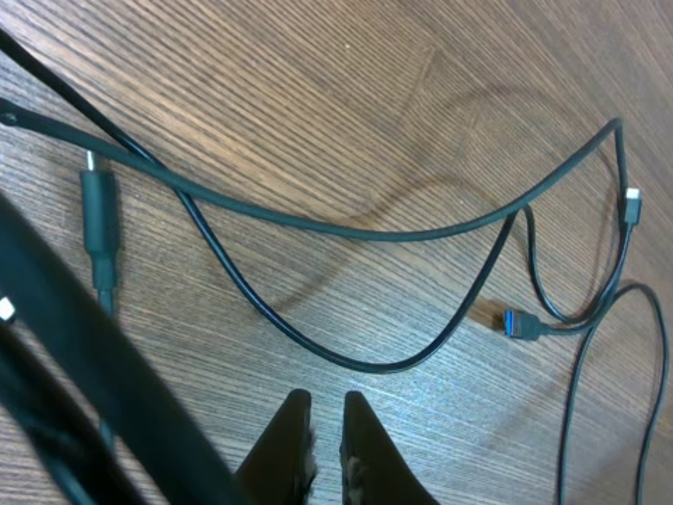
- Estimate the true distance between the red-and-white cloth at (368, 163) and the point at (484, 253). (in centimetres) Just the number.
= not visible
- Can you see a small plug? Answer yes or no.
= yes
